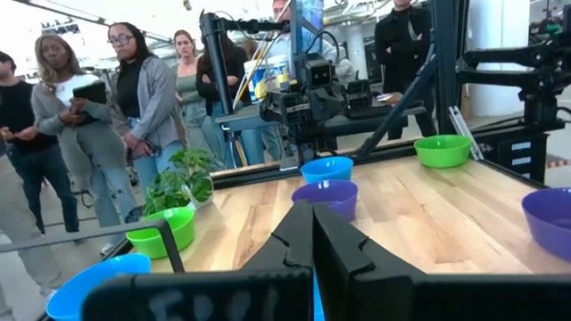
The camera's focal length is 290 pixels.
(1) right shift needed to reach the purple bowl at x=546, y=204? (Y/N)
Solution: Y
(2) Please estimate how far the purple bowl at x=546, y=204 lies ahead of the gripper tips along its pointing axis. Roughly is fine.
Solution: Roughly 10 in ahead of the tips.
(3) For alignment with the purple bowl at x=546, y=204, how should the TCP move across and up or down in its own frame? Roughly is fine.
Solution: Move 13 in right and 5 in down.
